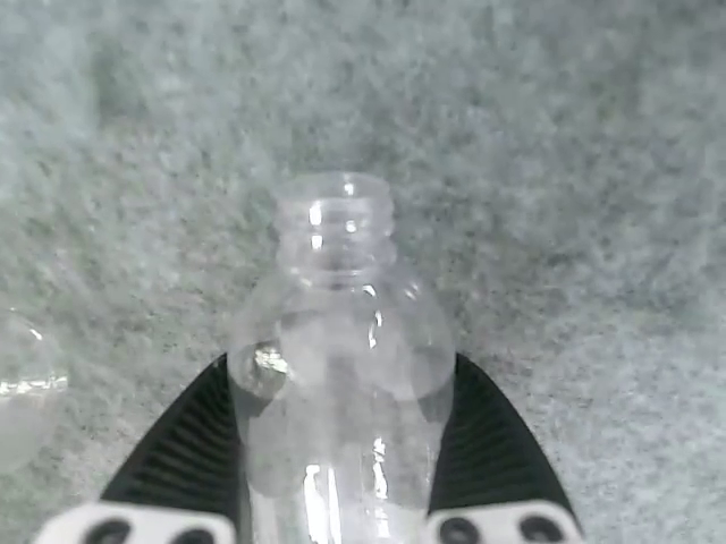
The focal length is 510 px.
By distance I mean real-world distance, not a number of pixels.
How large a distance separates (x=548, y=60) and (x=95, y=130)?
0.290 feet

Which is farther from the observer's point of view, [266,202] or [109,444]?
[109,444]

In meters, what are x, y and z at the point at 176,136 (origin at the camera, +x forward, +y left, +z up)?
(0.103, 0.040, 0.028)

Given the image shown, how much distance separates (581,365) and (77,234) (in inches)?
4.72

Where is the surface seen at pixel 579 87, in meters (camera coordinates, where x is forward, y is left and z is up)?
(0.090, -0.036, 0.032)

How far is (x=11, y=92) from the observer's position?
10.3cm

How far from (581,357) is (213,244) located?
0.287 feet

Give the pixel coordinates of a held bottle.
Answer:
(338, 329)

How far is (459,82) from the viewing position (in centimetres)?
9.2

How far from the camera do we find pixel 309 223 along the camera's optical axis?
0.103 metres

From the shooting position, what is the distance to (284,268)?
10.9cm

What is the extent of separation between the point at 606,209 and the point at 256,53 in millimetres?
72

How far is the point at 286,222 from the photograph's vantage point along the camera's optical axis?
10.6 cm

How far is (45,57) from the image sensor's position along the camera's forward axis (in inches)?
3.87

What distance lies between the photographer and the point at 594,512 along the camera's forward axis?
14.3 cm

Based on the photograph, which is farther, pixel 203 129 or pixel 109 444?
pixel 109 444

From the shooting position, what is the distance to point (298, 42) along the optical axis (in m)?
0.092
